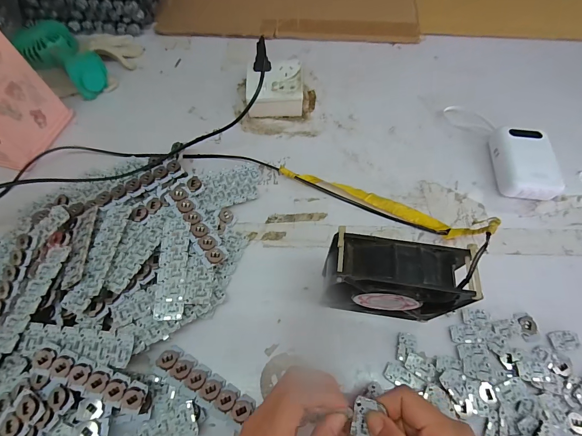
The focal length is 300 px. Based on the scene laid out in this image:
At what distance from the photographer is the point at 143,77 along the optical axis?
1.741ft

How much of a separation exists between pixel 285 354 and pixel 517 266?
29.7cm

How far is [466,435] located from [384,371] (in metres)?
0.093

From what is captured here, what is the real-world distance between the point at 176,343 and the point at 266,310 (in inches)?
4.00

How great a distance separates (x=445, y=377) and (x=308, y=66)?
514mm

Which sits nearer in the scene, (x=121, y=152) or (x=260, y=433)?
(x=260, y=433)

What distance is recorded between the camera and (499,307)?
0.335m

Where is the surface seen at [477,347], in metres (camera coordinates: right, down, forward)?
(0.195, 0.136, 0.311)

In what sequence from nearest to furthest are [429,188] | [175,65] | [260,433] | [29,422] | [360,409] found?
[260,433], [360,409], [29,422], [429,188], [175,65]

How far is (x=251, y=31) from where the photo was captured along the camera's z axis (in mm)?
589

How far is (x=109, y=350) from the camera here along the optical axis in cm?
28.2

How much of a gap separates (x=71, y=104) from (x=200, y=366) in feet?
1.519

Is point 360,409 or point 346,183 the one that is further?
point 346,183

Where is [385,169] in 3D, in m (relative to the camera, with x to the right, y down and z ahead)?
(0.138, -0.071, 0.430)

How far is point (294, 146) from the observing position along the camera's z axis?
0.455 metres

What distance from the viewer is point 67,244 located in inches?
13.02

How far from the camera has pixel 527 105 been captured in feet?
1.559

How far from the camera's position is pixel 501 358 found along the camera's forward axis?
308mm

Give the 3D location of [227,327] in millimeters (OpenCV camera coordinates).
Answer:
(-71, 122, 329)

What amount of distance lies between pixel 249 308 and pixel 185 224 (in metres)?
0.122

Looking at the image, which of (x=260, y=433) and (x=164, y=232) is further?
(x=164, y=232)

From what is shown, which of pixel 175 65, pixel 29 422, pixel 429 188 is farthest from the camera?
pixel 175 65

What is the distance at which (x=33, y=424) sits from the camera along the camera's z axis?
0.860 feet
